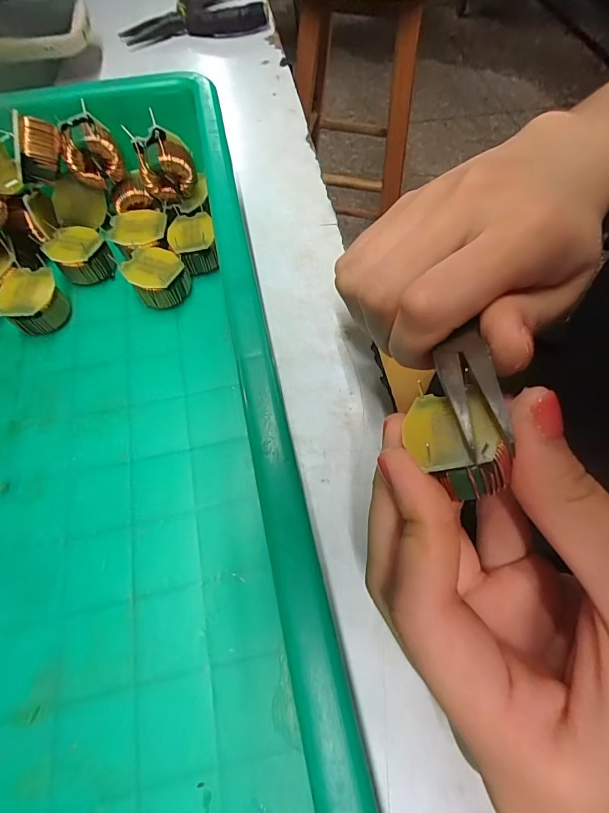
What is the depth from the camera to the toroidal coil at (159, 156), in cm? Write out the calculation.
Edges: (148, 107), (185, 198)
Actual size parallel to the image plane ≈ 5.1 cm
Size in pixels = sqrt((185 - 148)^2 + (198 - 107)^2) = 98 px
Focal length ≈ 380 px
Distance = focal length * actual size / size in pixels = 380 * 5.1 / 98 = 19.8 cm
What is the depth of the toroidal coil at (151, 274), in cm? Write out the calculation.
Edges: (137, 249), (181, 304)
Actual size parallel to the image plane ≈ 3.7 cm
Size in pixels = sqrt((181 - 137)^2 + (304 - 249)^2) = 70 px
Distance = focal length * actual size / size in pixels = 380 * 3.7 / 70 = 20.1 cm
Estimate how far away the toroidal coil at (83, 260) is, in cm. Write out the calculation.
Edges: (59, 229), (107, 280)
Actual size parallel to the image plane ≈ 3.9 cm
Size in pixels = sqrt((107 - 59)^2 + (280 - 229)^2) = 70 px
Distance = focal length * actual size / size in pixels = 380 * 3.9 / 70 = 21.2 cm
